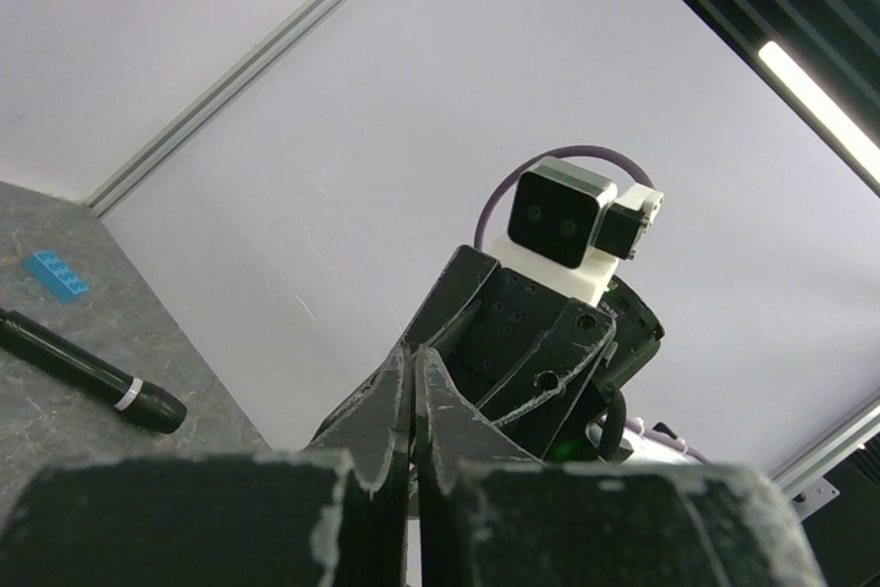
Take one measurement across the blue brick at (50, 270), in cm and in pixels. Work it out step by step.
Real span ≈ 6.7 cm
Opposite edges: (33, 253), (76, 296)
Span in pixels = √((76 − 33)² + (296 − 253)²) = 61 px
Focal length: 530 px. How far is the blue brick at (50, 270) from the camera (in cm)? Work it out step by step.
Distance from the camera = focal length × real span ÷ span in pixels = 530 × 6.7 ÷ 61 = 58.2 cm
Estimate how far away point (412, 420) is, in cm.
9.6
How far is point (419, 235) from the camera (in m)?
0.84
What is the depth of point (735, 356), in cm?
77.5
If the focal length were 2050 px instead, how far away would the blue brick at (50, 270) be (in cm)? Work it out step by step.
Distance from the camera = focal length × real span ÷ span in pixels = 2050 × 6.7 ÷ 61 = 225.2 cm
